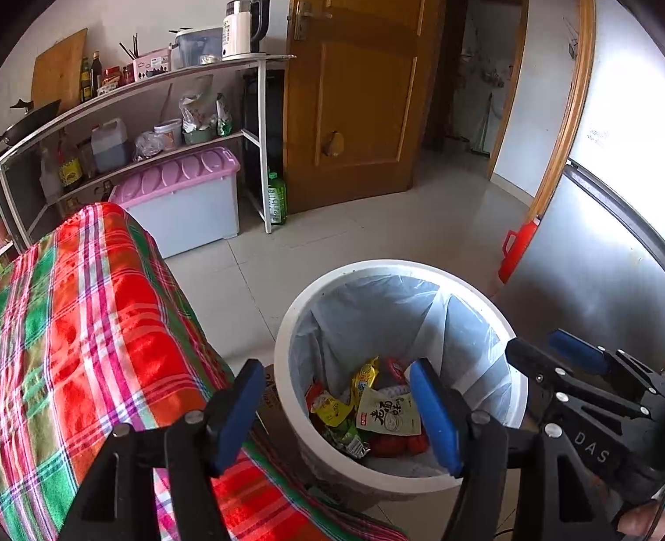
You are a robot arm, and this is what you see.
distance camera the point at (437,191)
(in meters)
1.648 meters.
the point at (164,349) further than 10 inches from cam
No.
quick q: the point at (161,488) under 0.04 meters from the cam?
No.
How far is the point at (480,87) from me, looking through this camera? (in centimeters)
232.9 centimeters.
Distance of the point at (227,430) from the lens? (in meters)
0.068 meters.
